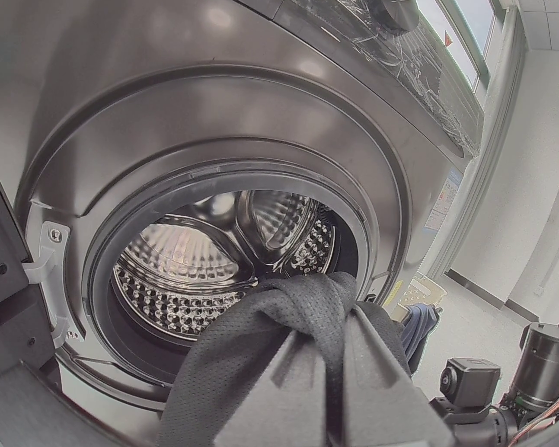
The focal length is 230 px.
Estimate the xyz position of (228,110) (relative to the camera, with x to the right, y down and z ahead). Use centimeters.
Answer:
(-3.8, -7.7, 14.5)

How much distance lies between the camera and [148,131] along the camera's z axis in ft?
0.442

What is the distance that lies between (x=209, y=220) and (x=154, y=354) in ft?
0.940

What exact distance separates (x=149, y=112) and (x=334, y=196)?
0.544 feet

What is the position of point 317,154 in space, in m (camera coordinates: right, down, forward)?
(0.033, -0.061, 0.190)

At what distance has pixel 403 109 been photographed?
0.181 meters

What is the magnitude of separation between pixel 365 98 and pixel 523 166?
2.320 metres

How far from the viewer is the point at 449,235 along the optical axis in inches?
61.49

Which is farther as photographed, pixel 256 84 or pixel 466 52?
pixel 466 52

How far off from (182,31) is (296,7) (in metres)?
0.078

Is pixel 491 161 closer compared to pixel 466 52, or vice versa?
pixel 466 52

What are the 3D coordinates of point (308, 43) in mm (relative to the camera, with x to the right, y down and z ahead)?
(15, -127, 127)

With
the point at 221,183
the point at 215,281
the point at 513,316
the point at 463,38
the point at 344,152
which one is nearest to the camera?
the point at 221,183

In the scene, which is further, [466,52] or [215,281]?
[466,52]

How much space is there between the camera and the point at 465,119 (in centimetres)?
21.9

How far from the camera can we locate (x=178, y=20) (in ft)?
0.325

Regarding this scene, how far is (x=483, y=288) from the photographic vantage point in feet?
5.025

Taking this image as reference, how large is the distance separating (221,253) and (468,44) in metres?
2.159

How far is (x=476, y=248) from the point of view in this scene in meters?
1.598

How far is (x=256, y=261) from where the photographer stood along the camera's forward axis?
591 millimetres

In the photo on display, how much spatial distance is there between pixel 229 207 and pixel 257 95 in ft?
1.166

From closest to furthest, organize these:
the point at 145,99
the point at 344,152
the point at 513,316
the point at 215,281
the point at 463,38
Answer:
the point at 145,99
the point at 344,152
the point at 215,281
the point at 463,38
the point at 513,316

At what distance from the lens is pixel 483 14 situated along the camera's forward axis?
878mm
